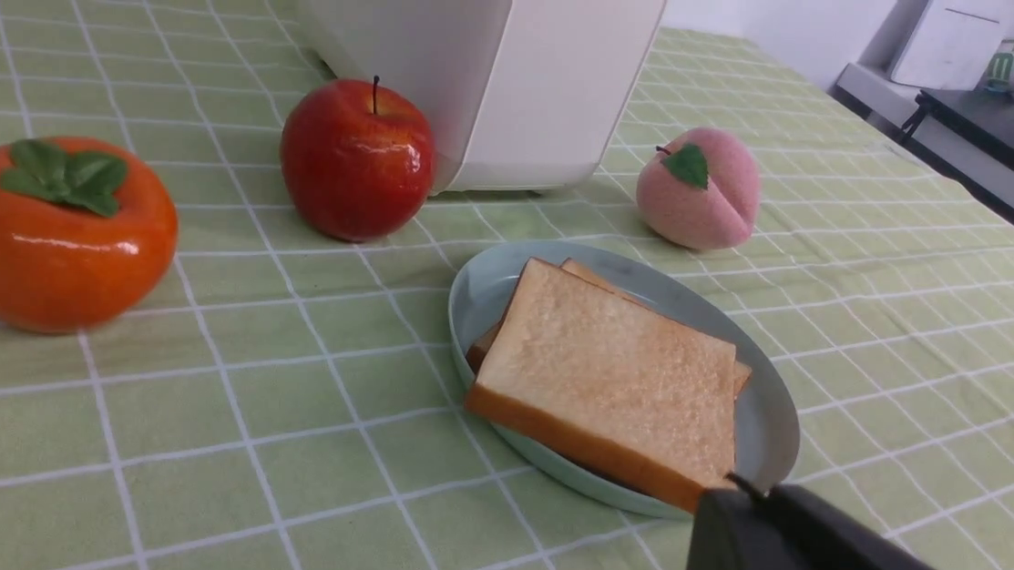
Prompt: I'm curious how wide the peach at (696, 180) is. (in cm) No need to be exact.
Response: 7 cm

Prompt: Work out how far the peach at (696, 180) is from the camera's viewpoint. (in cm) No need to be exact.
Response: 51 cm

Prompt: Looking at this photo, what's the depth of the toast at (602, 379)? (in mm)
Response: 359 mm

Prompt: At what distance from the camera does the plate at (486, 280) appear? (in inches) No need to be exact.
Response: 17 in

